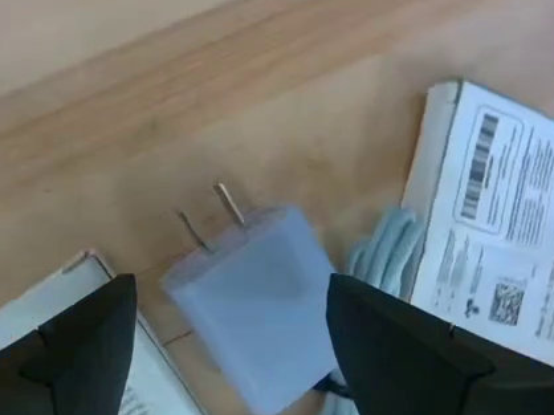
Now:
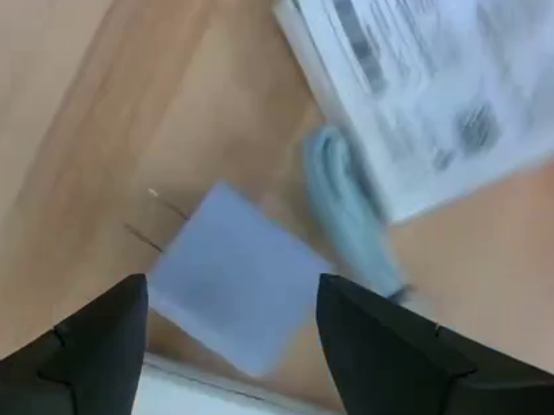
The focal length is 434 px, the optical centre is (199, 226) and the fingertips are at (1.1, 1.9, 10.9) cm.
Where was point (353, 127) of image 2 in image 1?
[428, 227]
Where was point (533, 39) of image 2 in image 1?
out of view
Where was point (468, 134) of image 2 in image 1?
[497, 304]
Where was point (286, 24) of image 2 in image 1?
[431, 110]
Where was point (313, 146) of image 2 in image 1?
[394, 218]
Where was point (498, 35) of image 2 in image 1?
out of view
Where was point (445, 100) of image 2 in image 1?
[501, 264]
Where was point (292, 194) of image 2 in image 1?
[333, 244]
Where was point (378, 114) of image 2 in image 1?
[452, 233]
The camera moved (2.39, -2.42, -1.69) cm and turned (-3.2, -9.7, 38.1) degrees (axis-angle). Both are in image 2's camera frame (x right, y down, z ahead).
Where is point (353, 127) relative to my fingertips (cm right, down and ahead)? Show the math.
Match in image 1: (428, 227)
Lens distortion: small
Without the rotation = (428, 227) rotated by (3.2, 9.7, -38.1) degrees = (465, 19)
Parallax in x = 465 - 353 = 112 px
Pixels from centre = 465 - 199 = 266 px
Depth = (focal length * move right - pixels from centre * move ahead) / parallax = (434 * 2.39 - 266 * (-1.69)) / 112 = (1037.26 - (-449.54)) / 112 = 1486.8 / 112 = 13.3 cm
Right of the camera = (x - centre x) * depth / focal length = (353 - 199) * 13.3 / 434 = 4.7 cm
Down from the camera = (y - centre y) * depth / focal length = (127 - 226) * 13.3 / 434 = -3.0 cm
Offset = (right, down, depth) - fingertips = (4.7, -3.0, 13.3) - (1.1, 1.9, 10.9) = (3.6, -4.9, 2.4) cm
Would closing now pinch that exact spot? no
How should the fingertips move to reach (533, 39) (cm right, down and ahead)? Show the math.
Match in image 1: out of view, so can't triangulate
Depth by eye ≈ 13.9 cm
Right of the camera ≈ 10.9 cm
Down from the camera ≈ -6.1 cm
Offset = (right, down, depth) - fingertips = (10.9, -6.1, 13.9) - (1.1, 1.9, 10.9) = (9.8, -8.0, 3.0) cm
Would closing now pinch that exact spot? no
